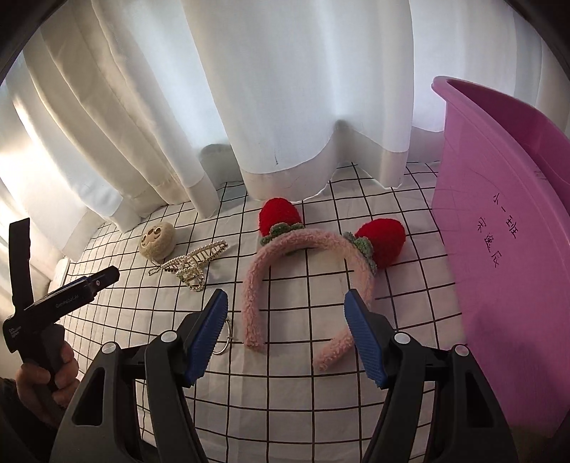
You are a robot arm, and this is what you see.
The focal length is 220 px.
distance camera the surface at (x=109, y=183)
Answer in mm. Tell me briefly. 314 mm or so.
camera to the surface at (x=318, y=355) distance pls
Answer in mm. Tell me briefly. Estimated at 206 mm.
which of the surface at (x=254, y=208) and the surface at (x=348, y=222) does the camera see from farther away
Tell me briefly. The surface at (x=254, y=208) lies farther out.
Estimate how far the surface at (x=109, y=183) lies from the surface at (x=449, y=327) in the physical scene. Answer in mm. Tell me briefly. Estimated: 584 mm.
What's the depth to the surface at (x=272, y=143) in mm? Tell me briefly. It's 239 mm away.
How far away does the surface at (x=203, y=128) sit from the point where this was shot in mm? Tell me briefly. I'd estimate 300 mm.
